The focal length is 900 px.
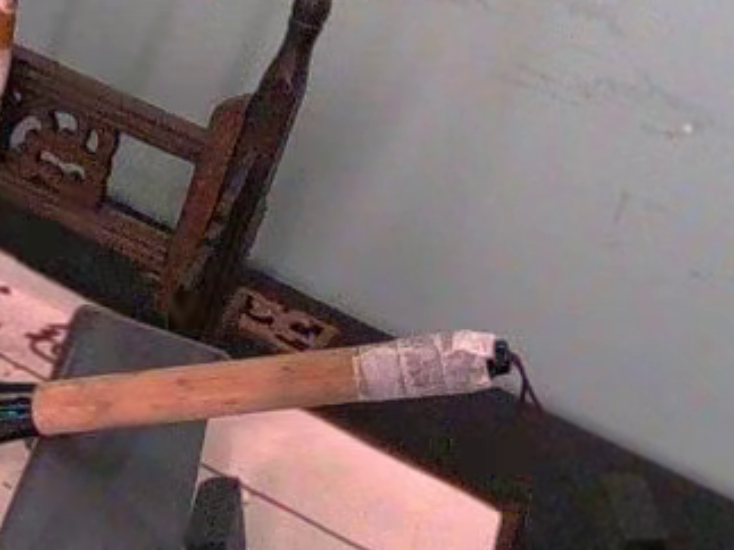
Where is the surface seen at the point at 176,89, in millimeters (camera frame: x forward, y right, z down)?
(443, -95, -93)

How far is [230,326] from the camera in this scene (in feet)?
1.35

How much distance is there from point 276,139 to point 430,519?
0.16 m

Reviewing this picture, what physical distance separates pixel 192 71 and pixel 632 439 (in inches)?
11.19

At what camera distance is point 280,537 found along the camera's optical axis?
12.46 inches

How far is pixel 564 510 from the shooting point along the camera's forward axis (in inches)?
15.19

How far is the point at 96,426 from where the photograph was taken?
22.0cm

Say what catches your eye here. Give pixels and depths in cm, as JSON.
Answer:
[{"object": "brush handle", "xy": [180, 389], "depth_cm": 21.4}]

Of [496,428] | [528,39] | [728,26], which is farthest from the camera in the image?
[496,428]

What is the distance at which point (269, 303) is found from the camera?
0.43 metres

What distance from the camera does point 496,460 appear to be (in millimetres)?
400

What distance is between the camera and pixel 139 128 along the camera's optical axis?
12.61 inches

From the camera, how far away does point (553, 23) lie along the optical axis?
0.38m

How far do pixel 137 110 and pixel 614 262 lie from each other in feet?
0.74

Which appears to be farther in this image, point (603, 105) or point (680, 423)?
point (680, 423)

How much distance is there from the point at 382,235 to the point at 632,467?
164 mm

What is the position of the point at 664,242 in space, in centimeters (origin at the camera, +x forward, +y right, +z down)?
(40.2, 13.5, -1.5)

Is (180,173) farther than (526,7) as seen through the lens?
Yes
